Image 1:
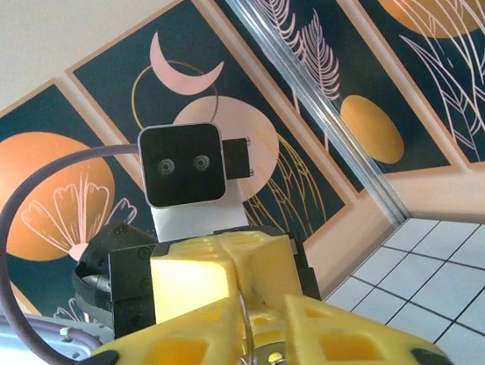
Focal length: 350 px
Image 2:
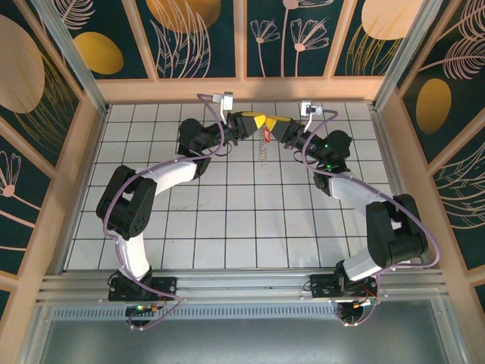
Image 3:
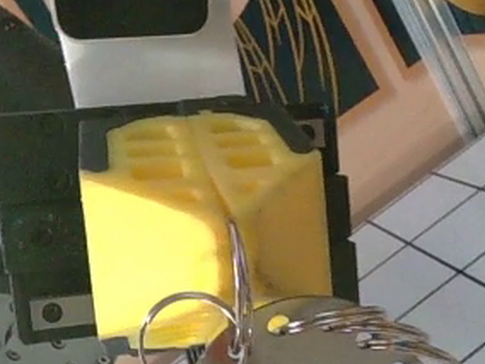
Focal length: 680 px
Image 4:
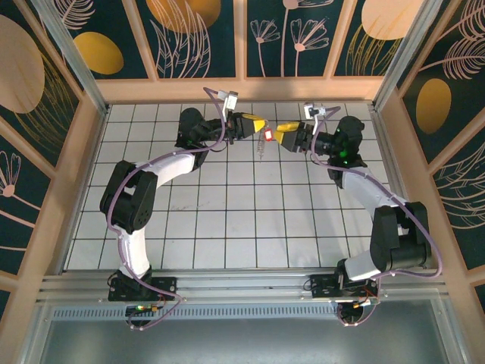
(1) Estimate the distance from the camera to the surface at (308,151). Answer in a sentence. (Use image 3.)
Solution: Along the camera's viewing axis, the surface at (308,151) is 14.4 cm out.
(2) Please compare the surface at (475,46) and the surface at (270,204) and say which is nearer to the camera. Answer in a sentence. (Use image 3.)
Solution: Of the surface at (475,46) and the surface at (270,204), the one in front from the camera's view is the surface at (270,204).
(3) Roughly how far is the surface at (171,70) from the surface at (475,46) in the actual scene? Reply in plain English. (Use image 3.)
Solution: Straight-line distance, the surface at (171,70) to the surface at (475,46): 70.7 cm.
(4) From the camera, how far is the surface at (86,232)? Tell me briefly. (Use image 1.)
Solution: The surface at (86,232) is at a depth of 73.3 cm.
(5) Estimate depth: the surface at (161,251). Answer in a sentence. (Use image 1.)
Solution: The distance from the camera to the surface at (161,251) is 13.3 cm.
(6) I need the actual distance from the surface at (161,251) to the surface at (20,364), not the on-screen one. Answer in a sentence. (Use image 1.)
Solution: The surface at (161,251) and the surface at (20,364) are 23.3 cm apart.
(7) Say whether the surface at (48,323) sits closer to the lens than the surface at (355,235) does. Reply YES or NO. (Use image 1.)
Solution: YES.
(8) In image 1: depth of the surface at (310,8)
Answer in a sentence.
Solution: The picture puts the surface at (310,8) at a depth of 65.0 cm.
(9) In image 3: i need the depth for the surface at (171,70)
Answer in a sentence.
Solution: Looking through the camera, the surface at (171,70) is about 19.4 cm away.
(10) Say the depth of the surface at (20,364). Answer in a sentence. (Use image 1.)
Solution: From where the picture was taken, the surface at (20,364) is about 27.6 cm away.
